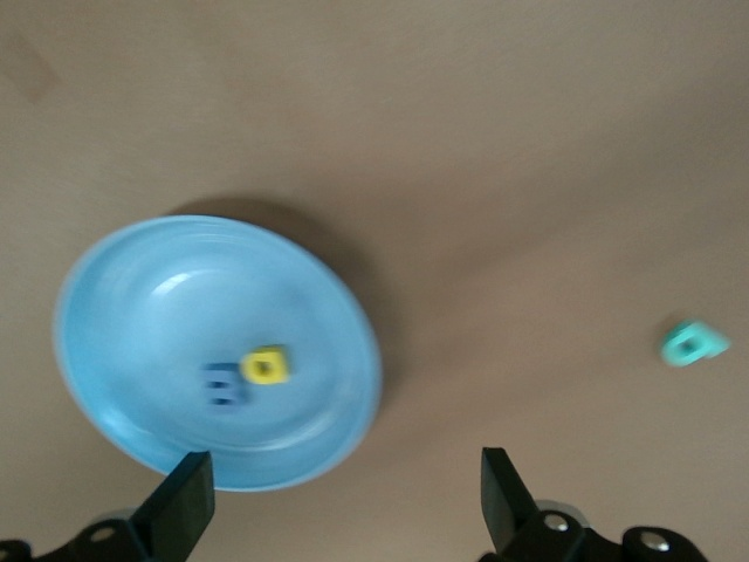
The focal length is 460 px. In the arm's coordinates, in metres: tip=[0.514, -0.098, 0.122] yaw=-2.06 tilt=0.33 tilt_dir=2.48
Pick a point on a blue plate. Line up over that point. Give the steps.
Blue plate: at (141, 305)
Where the gripper would land: (373, 303)
Offset right in the picture: about -0.145 m
Offset up in the picture: about 0.002 m
Picture right, in the arm's axes = (cos(yaw), sin(yaw)) = (cos(-2.06), sin(-2.06)) = (-0.470, -0.883)
Picture up, in the arm's axes = (-sin(yaw), cos(yaw)) = (0.883, -0.470)
Move = offset right * picture right + offset up * picture up = -0.145 * (-0.470, -0.883) + 0.002 * (0.883, -0.470) = (0.070, 0.127) m
New position = tip + move = (0.514, -0.098) + (0.070, 0.127) = (0.584, 0.029) m
Distance to move = sqrt(0.070^2 + 0.127^2) = 0.145 m
Already lined up (within 0.02 m)? 0.145 >= 0.02, so no
